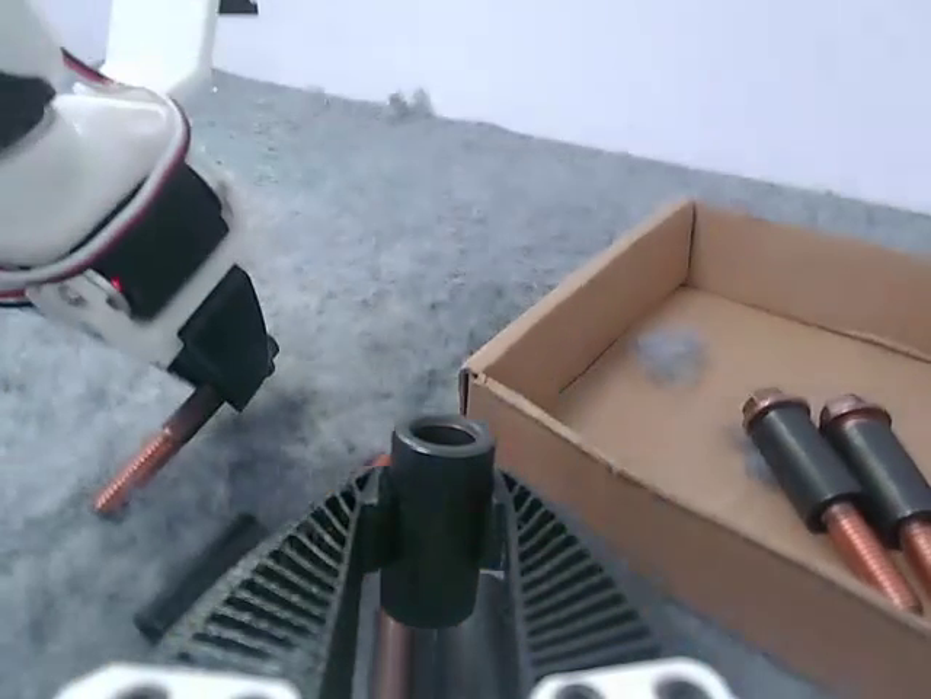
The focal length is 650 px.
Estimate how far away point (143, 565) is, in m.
0.18
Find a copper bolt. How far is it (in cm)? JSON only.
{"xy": [205, 401], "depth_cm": 19.4}
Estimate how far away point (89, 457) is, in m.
0.21
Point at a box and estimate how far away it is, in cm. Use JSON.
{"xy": [803, 312], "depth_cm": 26.2}
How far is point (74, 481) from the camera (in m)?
0.20
